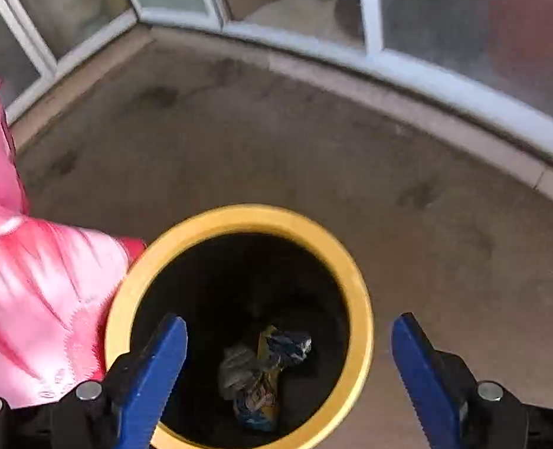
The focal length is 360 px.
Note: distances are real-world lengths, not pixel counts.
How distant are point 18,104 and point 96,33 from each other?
44.4cm

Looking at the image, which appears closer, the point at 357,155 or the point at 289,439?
the point at 289,439

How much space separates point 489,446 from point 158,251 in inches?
15.32

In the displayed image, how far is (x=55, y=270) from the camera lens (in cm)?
29.2

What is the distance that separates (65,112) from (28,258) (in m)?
1.30

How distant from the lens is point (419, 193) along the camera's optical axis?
0.68 m

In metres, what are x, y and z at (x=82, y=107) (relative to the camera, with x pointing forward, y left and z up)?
(1.247, 0.779, 0.466)

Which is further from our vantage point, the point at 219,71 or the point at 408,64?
the point at 219,71

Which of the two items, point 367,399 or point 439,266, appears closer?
point 367,399

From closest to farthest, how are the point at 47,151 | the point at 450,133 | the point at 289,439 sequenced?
the point at 289,439 < the point at 450,133 < the point at 47,151

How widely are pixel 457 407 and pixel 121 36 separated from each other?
1676 mm

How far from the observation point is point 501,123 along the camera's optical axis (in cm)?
53.4

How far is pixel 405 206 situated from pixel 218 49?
855 mm

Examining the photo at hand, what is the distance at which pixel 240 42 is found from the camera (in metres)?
1.01

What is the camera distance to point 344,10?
0.75m

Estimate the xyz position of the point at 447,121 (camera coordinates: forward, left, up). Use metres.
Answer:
(0.681, -0.357, 0.216)

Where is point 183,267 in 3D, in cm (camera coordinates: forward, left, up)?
(42.7, 11.2, -5.2)

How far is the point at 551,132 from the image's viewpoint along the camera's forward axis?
47.8 centimetres

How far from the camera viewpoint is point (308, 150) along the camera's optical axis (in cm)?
80.5

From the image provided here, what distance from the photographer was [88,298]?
344 mm

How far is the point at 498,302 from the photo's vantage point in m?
0.52

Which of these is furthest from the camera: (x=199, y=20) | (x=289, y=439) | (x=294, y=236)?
(x=199, y=20)

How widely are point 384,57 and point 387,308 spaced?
1.627 ft
